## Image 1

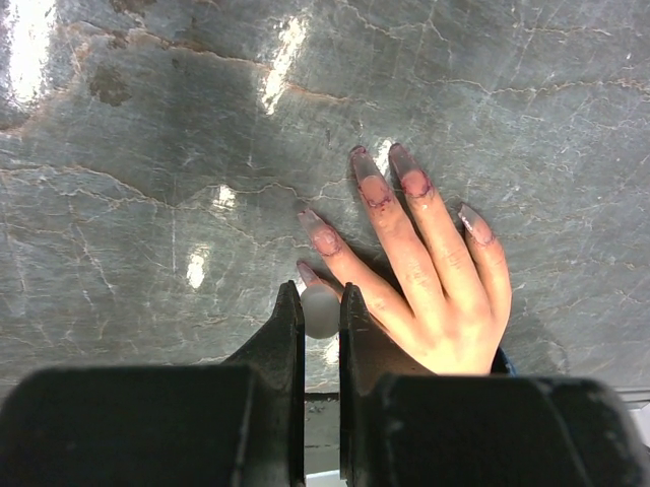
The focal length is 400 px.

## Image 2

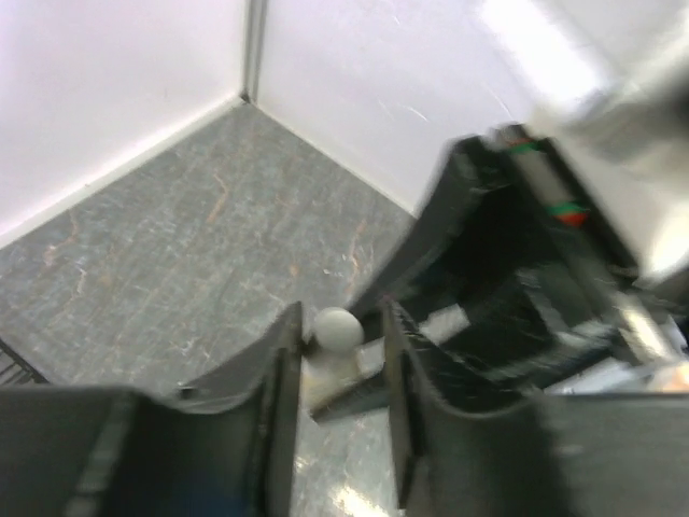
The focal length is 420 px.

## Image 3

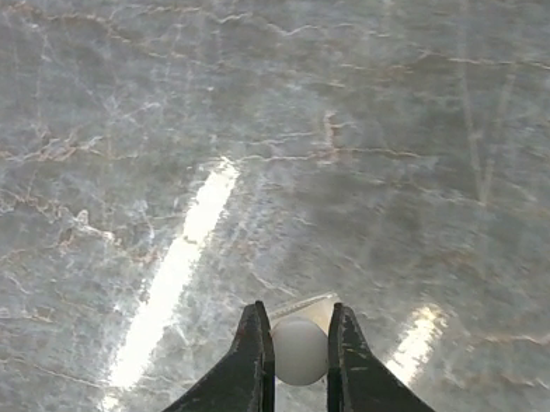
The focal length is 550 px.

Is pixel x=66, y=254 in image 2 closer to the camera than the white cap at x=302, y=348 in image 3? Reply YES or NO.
NO
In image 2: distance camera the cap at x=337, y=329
136mm
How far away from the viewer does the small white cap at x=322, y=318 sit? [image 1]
136mm
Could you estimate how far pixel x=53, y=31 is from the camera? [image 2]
521mm
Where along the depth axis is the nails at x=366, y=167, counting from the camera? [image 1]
158mm
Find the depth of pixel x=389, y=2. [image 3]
232mm
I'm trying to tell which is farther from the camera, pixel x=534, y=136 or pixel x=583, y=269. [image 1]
Pixel x=583, y=269
